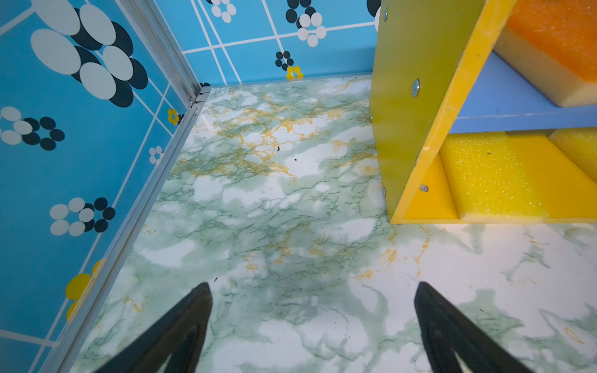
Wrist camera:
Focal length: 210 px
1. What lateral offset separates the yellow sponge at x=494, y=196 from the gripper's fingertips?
Right: 7.5 in.
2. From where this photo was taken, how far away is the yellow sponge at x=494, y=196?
8.4 in.
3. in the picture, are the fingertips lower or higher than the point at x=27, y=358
Higher.
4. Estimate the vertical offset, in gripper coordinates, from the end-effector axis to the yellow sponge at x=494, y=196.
Down: 1.0 in.
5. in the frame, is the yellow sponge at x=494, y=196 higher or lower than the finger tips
Higher.
